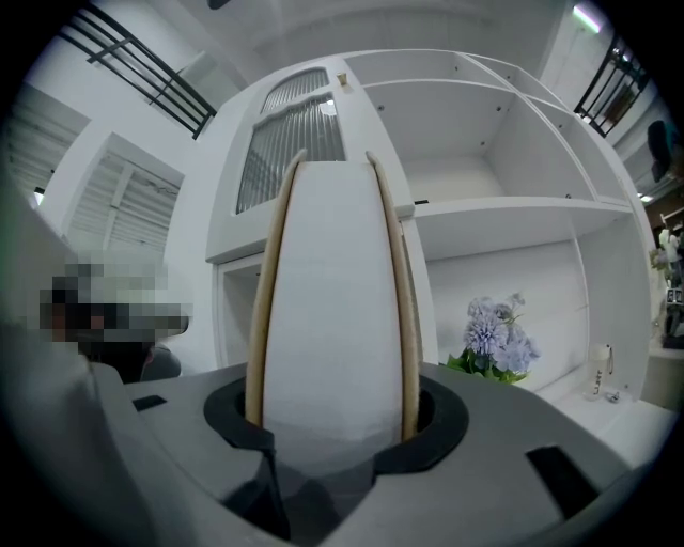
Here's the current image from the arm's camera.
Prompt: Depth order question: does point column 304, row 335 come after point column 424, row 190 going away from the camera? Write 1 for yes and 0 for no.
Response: 0

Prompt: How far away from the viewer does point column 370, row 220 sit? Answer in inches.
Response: About 3.1in

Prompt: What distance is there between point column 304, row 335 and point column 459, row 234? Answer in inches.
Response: About 9.6in

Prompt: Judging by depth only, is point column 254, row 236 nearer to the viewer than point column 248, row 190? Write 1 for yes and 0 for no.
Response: 1

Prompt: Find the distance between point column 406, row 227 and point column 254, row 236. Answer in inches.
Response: About 6.9in

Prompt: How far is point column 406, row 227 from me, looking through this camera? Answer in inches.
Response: About 6.1in

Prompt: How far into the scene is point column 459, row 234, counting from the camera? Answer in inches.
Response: About 7.8in

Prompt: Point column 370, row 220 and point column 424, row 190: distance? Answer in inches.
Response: About 16.4in

